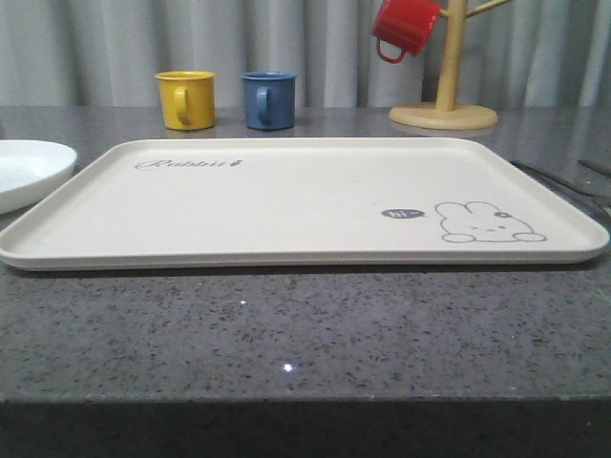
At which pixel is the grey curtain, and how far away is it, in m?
(54, 53), 0.749 m
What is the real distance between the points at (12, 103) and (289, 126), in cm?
49.0
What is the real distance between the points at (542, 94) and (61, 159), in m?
0.714
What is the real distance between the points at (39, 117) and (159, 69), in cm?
21.5
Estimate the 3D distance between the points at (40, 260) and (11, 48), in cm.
64.2
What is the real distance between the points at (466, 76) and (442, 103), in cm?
13.5
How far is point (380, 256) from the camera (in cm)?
26.8
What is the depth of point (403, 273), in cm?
27.6
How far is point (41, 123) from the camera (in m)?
0.783
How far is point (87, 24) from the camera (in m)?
0.798
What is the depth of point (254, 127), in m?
0.618
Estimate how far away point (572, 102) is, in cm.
81.5
